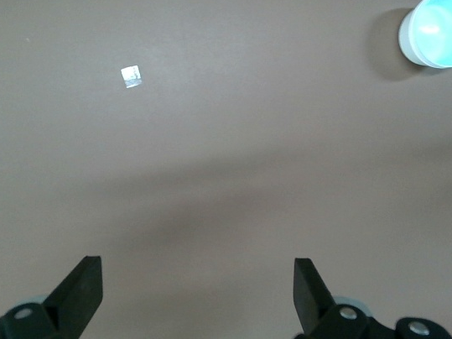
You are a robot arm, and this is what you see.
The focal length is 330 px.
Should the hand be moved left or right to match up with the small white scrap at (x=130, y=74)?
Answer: Left.
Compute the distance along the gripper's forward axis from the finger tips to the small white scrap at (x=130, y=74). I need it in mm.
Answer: 357 mm.
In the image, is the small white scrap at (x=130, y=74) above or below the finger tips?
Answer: Above.
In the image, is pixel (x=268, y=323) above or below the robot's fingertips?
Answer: Below.
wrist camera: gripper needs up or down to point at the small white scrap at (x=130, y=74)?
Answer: Up.
